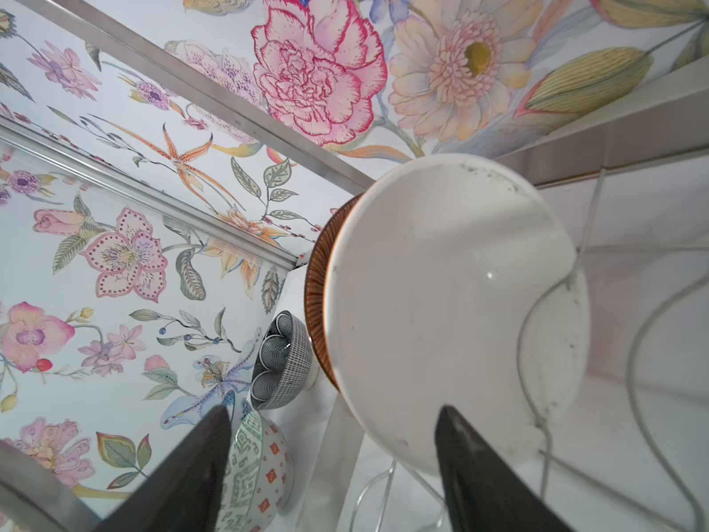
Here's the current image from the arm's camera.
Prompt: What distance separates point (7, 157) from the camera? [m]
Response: Roughly 0.463 m

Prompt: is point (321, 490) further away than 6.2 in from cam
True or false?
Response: True

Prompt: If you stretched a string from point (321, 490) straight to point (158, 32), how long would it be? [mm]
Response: Roughly 442 mm

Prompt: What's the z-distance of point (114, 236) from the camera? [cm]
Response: Roughly 53.7 cm

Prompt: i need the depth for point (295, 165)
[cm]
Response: Roughly 39.4 cm

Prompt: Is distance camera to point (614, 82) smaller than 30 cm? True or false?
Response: True

